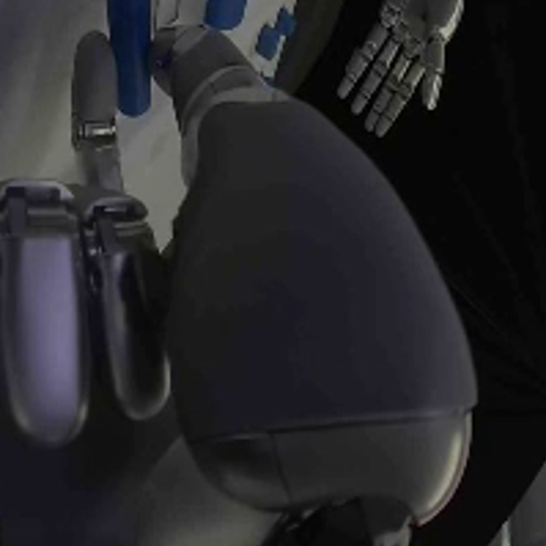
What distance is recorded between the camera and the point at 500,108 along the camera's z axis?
0.81 m

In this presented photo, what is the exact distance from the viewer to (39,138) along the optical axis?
0.422ft

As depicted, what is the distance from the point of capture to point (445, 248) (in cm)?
94.6

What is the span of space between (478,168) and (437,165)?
10.6 centimetres

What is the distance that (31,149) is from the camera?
5.02 inches

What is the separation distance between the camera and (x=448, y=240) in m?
0.94

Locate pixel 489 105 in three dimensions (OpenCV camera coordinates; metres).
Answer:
(0.554, -0.286, 0.823)

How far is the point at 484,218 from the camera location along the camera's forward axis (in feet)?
2.96

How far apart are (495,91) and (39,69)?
1.00m

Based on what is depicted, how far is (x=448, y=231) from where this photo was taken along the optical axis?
0.93m

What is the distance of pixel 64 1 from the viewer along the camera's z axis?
100 millimetres

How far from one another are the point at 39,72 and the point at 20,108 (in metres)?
0.01

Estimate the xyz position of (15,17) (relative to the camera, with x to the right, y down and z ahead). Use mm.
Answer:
(-82, -64, 85)

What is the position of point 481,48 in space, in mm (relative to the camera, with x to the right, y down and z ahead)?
(544, -395, 795)

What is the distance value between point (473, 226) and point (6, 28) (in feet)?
3.36

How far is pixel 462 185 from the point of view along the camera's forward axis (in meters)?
0.89
